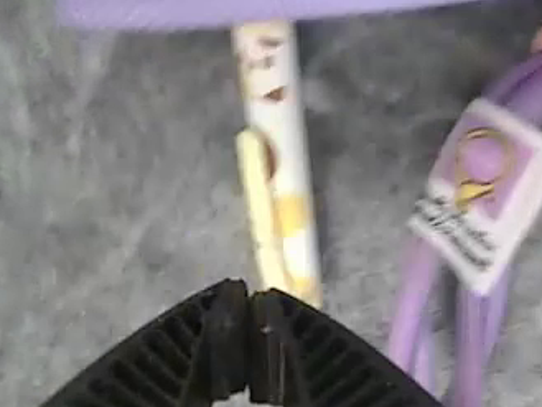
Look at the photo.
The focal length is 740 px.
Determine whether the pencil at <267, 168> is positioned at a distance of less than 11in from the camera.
yep
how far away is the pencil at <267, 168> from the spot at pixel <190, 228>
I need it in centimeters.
2.5cm
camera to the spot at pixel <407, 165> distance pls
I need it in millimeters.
153mm
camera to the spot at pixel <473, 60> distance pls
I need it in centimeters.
14.3cm
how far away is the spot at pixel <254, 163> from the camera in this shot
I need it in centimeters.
14.9cm
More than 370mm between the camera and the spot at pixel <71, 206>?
nope
